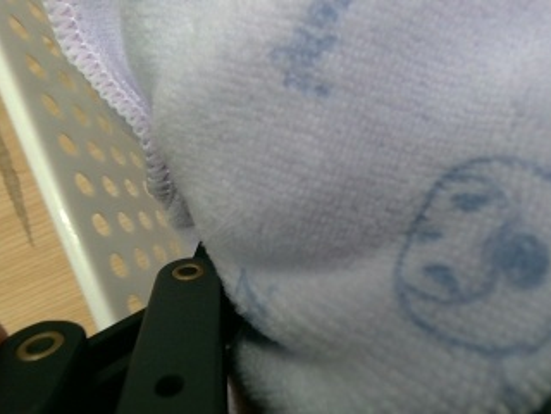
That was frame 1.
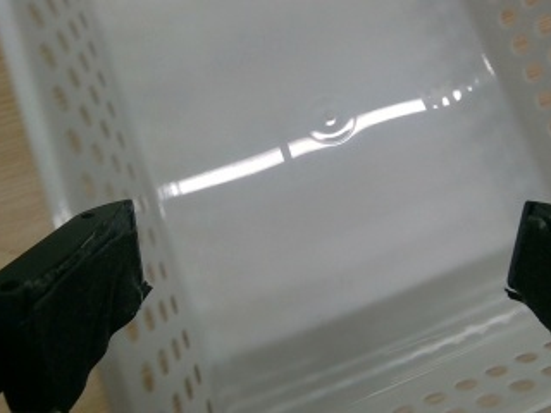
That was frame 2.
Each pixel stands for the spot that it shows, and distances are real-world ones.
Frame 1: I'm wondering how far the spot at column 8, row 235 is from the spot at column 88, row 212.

4.7 inches

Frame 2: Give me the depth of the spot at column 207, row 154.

7.4 inches

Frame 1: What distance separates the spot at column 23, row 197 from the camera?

8.0 inches

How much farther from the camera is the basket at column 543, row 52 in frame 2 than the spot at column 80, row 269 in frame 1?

2.2 inches

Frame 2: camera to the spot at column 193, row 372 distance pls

6.4 inches

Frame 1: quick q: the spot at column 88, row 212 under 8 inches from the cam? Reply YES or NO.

YES

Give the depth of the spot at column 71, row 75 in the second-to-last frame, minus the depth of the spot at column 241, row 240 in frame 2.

-1.2 inches

